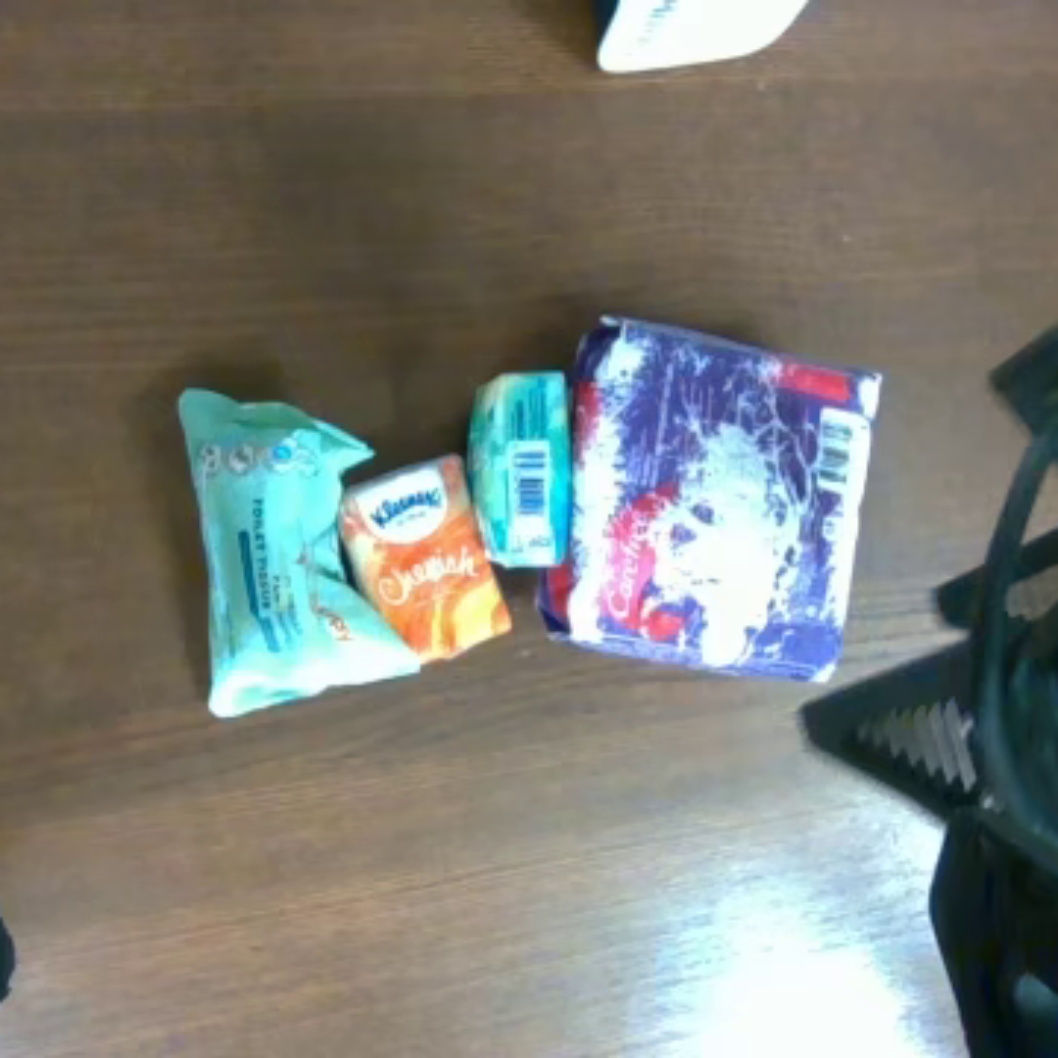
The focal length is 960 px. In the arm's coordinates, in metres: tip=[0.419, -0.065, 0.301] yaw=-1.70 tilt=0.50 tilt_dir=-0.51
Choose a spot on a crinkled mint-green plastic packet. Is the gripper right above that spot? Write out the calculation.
Crinkled mint-green plastic packet: at (301, 636)
Spot straight below the gripper: (324, 623)
Gap right in the picture ≈ -0.009 m
Gap up in the picture ≈ -0.004 m
Picture right, in the arm's axes = (cos(yaw), sin(yaw)) = (cos(-1.70), sin(-1.70)) = (-0.129, -0.992)
Picture up, in the arm's axes = (-sin(yaw), cos(yaw)) = (0.992, -0.129)
Move = gap right * picture right + gap up * picture up = -0.009 * (-0.129, -0.992) + (-0.004) * (0.992, -0.129) = (-0.003, 0.009) m
Goal = tip + move = (0.419, -0.065) + (-0.003, 0.009) = (0.416, -0.056) m
Length of the move = sqrt((-0.003)^2 + 0.009^2) = 0.009 m
Lined up (within 0.02 m)? 0.009 < 0.02, so yes
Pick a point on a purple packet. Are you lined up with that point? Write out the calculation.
Purple packet: at (697, 583)
Spot straight below the gripper: (324, 623)
Gap right in the picture ≈ 0.142 m
Gap up in the picture ≈ 0.015 m
Picture right, in the arm's axes = (cos(yaw), sin(yaw)) = (cos(-1.70), sin(-1.70)) = (-0.129, -0.992)
Picture up, in the arm's axes = (-sin(yaw), cos(yaw)) = (0.992, -0.129)
Move = gap right * picture right + gap up * picture up = 0.142 * (-0.129, -0.992) + 0.015 * (0.992, -0.129) = (-0.003, -0.143) m
Goal = tip + move = (0.419, -0.065) + (-0.003, -0.143) = (0.416, -0.208) m
Length of the move = sqrt((-0.003)^2 + (-0.143)^2) = 0.143 m
Lined up (within 0.02 m)? 0.143 >= 0.02, so no
